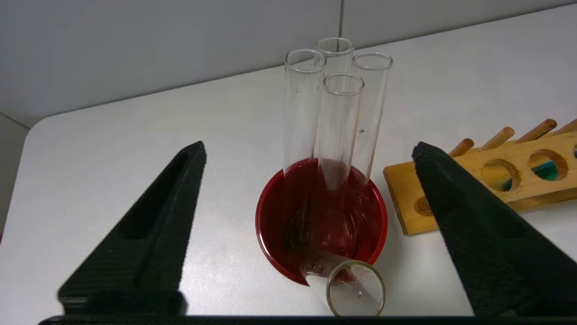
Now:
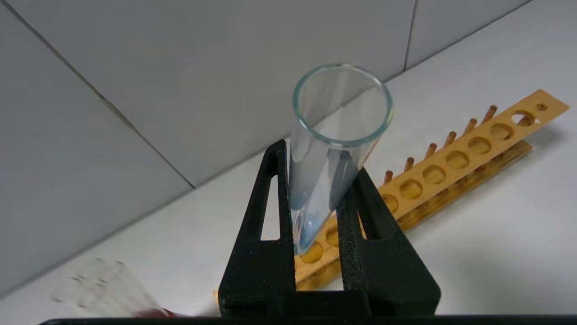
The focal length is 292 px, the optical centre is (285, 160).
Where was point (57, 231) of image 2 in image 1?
[175, 43]
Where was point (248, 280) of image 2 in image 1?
on the gripper
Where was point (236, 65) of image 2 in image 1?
out of view
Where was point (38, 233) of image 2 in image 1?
[154, 35]
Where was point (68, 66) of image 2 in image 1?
out of view
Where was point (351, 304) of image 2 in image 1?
on the gripper
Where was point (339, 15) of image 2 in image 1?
out of view
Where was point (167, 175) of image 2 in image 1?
[328, 16]
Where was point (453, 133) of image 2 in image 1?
out of view
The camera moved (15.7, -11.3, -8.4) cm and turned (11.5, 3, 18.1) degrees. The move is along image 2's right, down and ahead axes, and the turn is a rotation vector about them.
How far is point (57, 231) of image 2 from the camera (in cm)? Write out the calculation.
Match in image 1: (175, 43)
Lens distortion: small
Corrected for the turn = (175, 43) rotated by (-11.5, -3, -18.1) degrees = (141, 144)
Parallax in y = 144 - 231 = -87 px
Pixels from centre = 144 - 160 = -16 px
Depth = (focal length × move down - pixels from centre × move ahead) / parallax = (292 × (-11.3) - (-16) × (-8.4)) / (-87) = (-3299.6 - 134.4) / (-87) = -3434 / (-87) = 39.5 cm
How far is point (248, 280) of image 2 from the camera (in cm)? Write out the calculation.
Match in image 1: it moves with the camera, so can't triangulate
Depth by eye ≈ 7.1 cm
